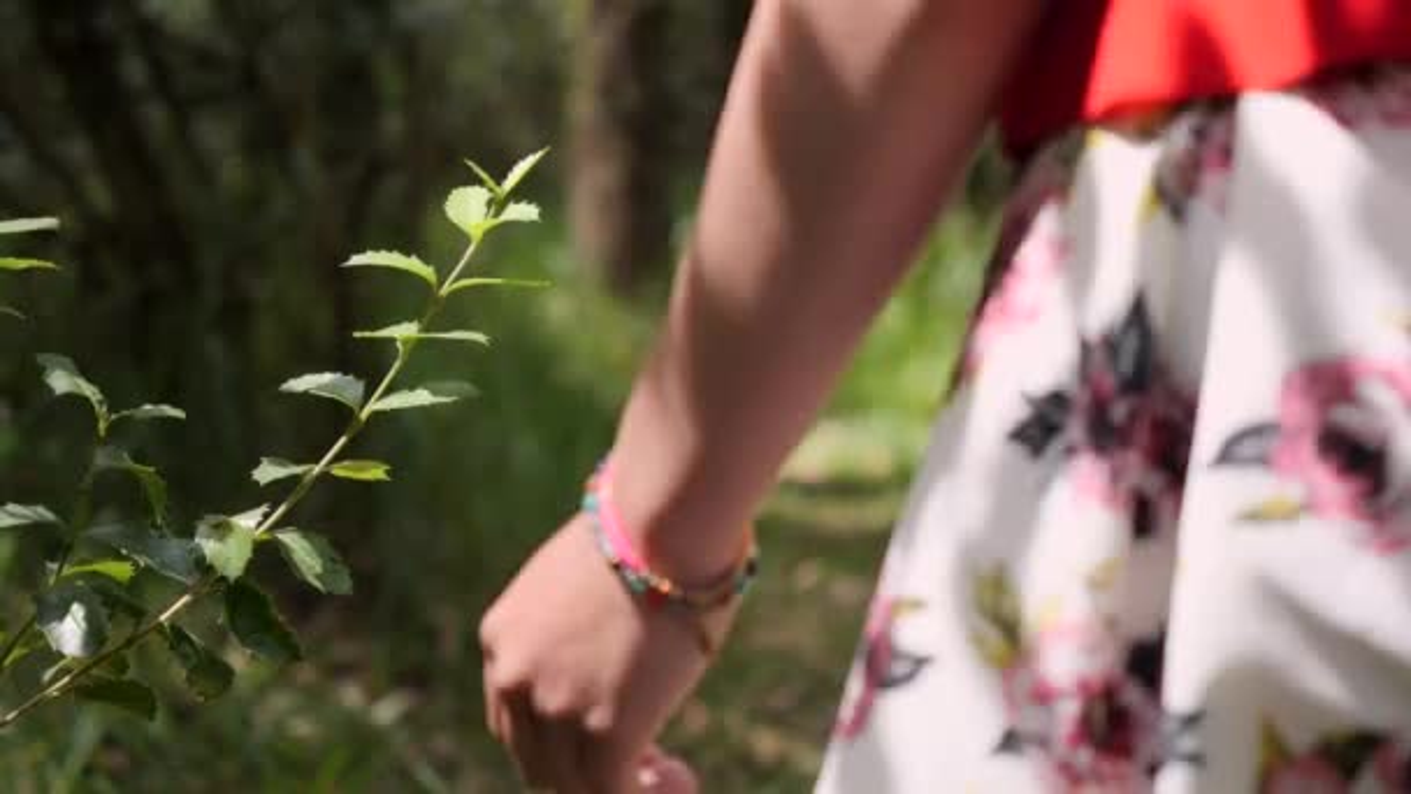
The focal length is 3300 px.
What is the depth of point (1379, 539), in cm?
95.3
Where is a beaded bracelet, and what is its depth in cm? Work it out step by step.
Location: (644, 572)
Edges: (583, 509), (729, 602)
Span in pixels = sqrt((729 - 583)^2 + (602 - 509)^2) = 173 px
Real span ≈ 5.7 cm
Depth = focal length * real span / span in pixels = 3300 * 5.7 / 173 = 108.7 cm
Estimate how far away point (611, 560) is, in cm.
108.9
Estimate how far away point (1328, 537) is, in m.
0.95
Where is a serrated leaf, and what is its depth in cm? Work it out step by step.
Location: (152, 549)
Edges: (89, 530), (198, 567)
Span in pixels = sqrt((198 - 89)^2 + (567 - 530)^2) = 115 px
Real span ≈ 3.8 cm
Depth = focal length * real span / span in pixels = 3300 * 3.8 / 115 = 109.0 cm
